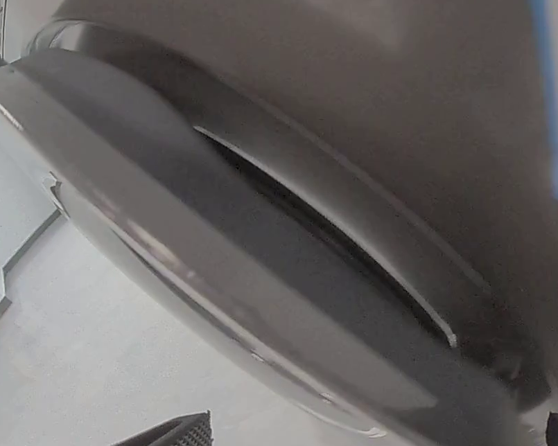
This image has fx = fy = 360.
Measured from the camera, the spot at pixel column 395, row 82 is 5.4 cm away.
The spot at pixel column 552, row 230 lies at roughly 5.3 cm from the camera.
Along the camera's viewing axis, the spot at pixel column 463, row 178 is 5.9 cm out.
